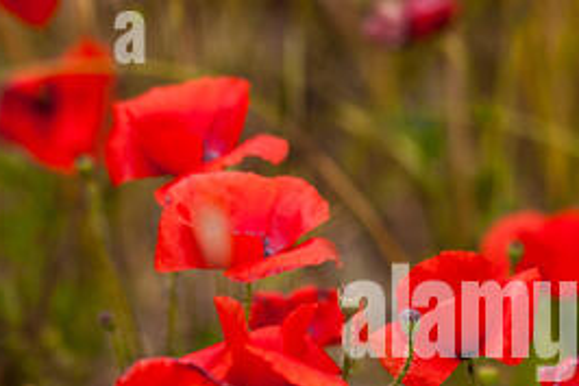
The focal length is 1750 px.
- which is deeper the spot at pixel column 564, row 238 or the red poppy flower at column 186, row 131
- That's the spot at pixel column 564, row 238.
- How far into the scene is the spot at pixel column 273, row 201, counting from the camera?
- Roughly 63.6 centimetres from the viewpoint.
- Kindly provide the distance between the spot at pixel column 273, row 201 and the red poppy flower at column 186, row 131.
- Looks like 5.6 centimetres.
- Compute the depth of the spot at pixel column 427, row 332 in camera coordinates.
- Roughly 60.1 centimetres from the viewpoint.
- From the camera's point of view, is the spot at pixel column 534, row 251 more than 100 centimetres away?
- No
